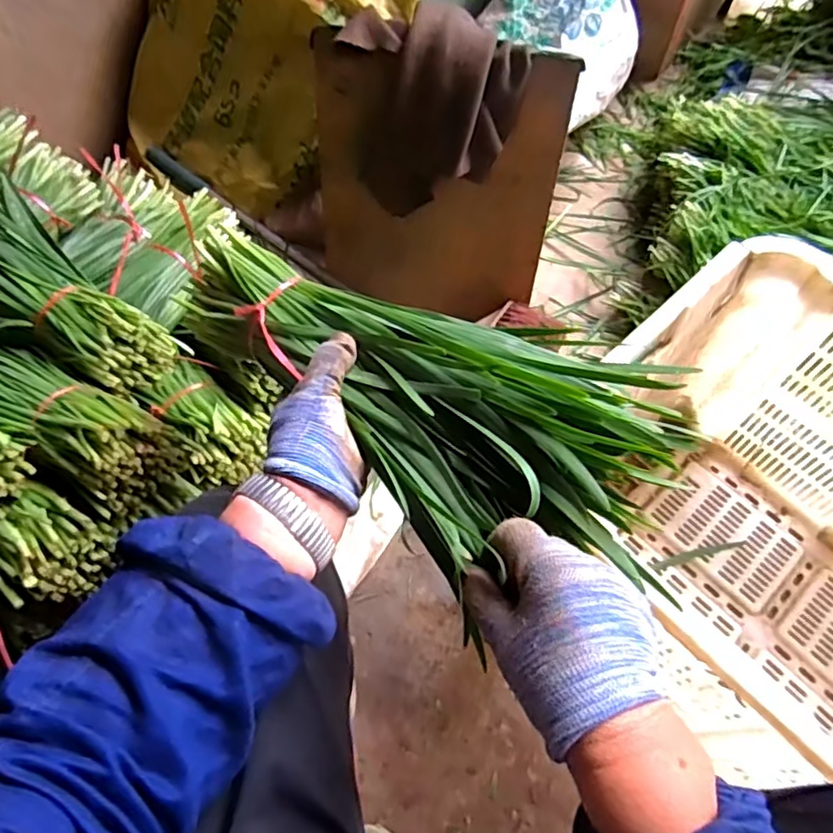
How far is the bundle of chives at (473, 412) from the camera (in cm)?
44.3
